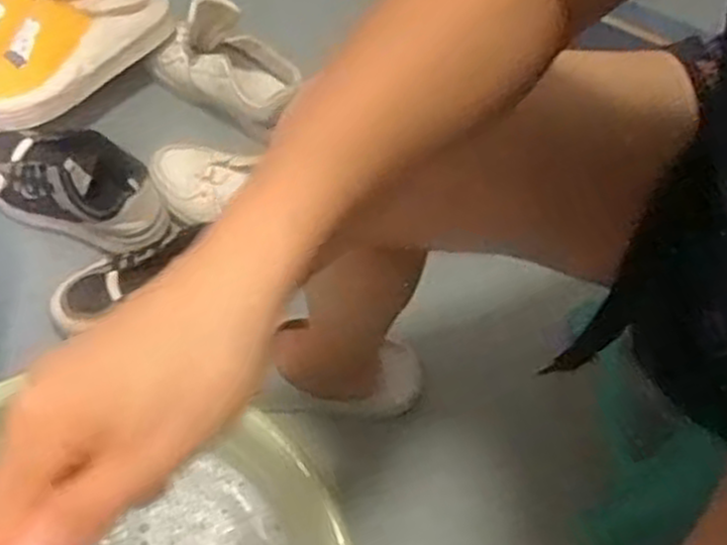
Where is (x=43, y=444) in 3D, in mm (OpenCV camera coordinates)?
(-101, 55, 247)

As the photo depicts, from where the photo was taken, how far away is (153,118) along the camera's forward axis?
0.978 m

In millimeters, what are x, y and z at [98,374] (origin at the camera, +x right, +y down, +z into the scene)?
(-85, 33, 252)

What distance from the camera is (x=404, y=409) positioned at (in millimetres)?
834

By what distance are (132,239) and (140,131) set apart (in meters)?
0.195

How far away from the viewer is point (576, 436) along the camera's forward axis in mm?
830

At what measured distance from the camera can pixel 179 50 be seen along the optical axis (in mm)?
934

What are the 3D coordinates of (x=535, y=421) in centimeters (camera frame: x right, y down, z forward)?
(17.1, 15.0, 83.8)

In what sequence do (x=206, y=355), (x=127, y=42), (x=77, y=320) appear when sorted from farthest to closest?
(x=127, y=42) → (x=77, y=320) → (x=206, y=355)

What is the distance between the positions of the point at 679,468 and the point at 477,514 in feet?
0.637

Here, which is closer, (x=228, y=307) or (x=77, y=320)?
(x=228, y=307)

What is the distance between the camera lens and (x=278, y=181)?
0.927 feet

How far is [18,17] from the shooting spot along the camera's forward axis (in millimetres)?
877

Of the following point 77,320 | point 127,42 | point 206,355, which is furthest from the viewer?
point 127,42

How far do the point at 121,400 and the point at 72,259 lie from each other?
68.3 cm

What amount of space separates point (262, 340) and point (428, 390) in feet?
1.947

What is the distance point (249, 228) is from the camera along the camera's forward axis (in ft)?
0.898

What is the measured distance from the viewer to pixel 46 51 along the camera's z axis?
0.863 metres

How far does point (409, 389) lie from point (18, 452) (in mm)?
617

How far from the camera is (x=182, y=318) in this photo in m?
0.259

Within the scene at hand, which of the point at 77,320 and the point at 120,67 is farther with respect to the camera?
the point at 120,67

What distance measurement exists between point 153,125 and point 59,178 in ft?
0.639

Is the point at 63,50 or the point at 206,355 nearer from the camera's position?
the point at 206,355
